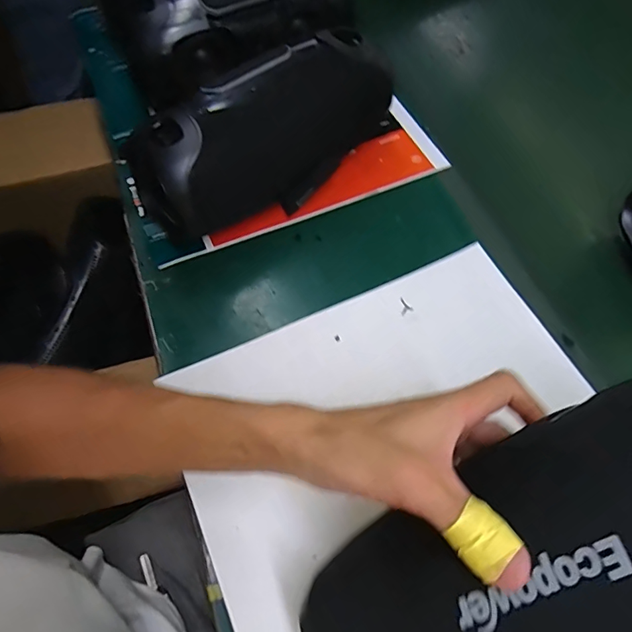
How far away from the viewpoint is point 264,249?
52.3cm

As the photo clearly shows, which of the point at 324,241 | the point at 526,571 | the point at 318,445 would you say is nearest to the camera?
the point at 526,571

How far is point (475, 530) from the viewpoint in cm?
21.8

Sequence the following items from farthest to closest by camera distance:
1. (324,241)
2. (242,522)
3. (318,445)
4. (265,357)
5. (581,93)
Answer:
1. (581,93)
2. (324,241)
3. (265,357)
4. (242,522)
5. (318,445)

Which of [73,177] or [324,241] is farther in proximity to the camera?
[73,177]

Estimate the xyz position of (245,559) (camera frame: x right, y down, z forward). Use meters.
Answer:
(-0.058, 0.198, 0.384)

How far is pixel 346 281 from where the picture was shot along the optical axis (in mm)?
498

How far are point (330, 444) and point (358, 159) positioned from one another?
41.0cm

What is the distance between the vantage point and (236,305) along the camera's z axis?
487 mm

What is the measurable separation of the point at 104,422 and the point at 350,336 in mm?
248

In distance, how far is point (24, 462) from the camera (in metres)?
0.31

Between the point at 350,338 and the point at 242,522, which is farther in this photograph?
the point at 350,338

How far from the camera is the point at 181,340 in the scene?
0.47 metres

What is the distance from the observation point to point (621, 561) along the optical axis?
199 millimetres

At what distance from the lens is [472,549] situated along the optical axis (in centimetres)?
21.6

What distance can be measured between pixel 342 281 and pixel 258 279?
90mm

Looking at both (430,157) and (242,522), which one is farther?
(430,157)

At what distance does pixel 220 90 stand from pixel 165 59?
17.3cm

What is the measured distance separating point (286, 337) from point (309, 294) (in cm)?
5.3

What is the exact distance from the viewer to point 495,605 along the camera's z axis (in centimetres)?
21.9

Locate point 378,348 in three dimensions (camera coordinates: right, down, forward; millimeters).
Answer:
(63, 33, 473)

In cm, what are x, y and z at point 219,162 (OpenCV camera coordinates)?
(-9.1, -14.6, 44.7)

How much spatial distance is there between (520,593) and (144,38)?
63.6 centimetres
